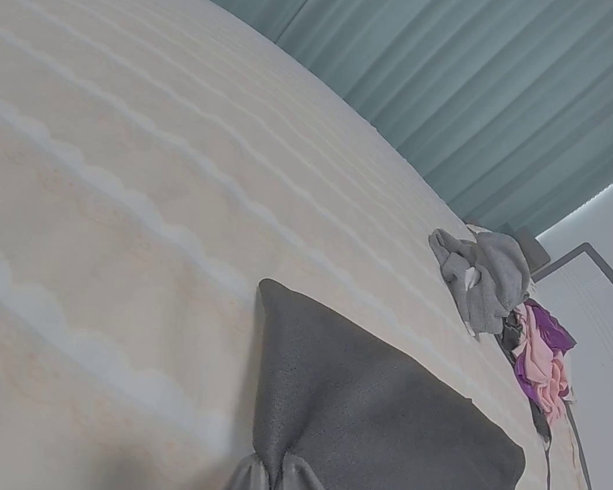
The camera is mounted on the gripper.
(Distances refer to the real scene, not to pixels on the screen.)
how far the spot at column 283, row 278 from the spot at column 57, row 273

Straight line: 125 mm.

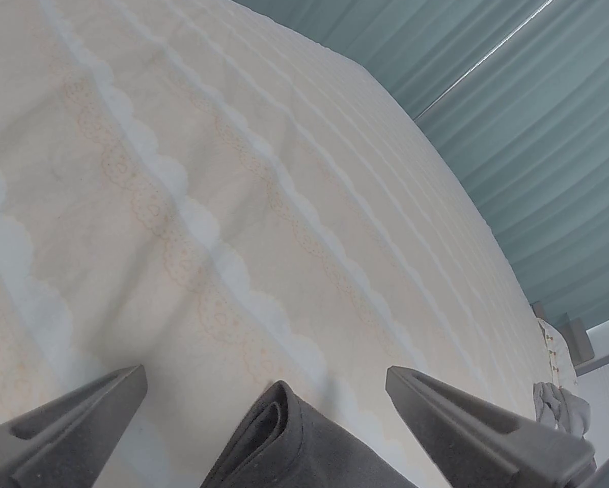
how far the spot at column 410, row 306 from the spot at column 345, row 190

Straight line: 111 mm.

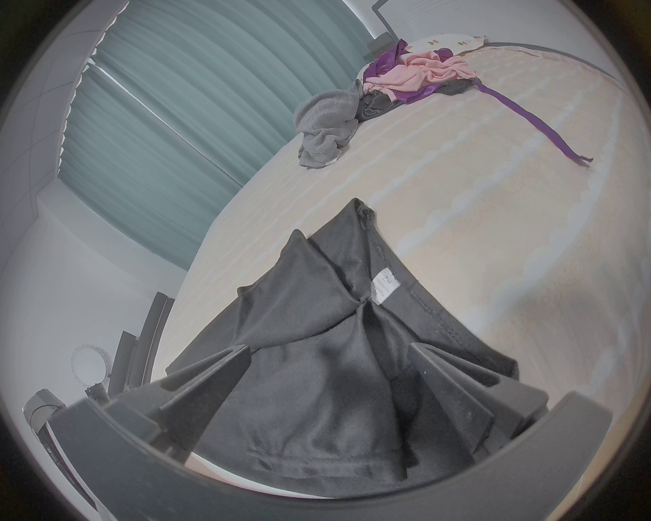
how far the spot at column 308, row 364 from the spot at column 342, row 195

Straight line: 202 mm.

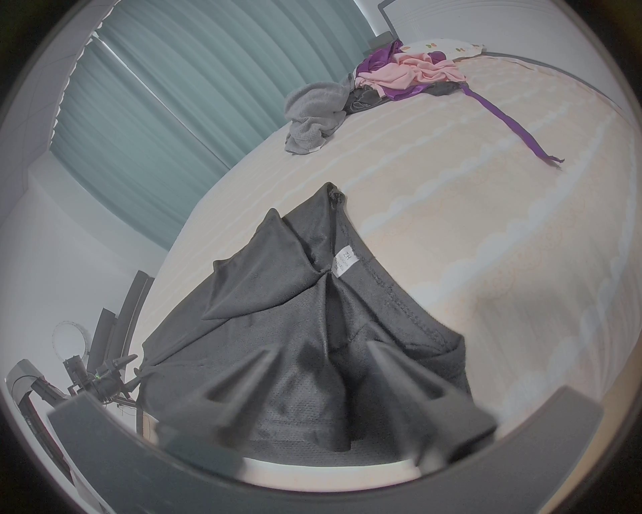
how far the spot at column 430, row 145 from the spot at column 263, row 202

Straight line: 279 mm.

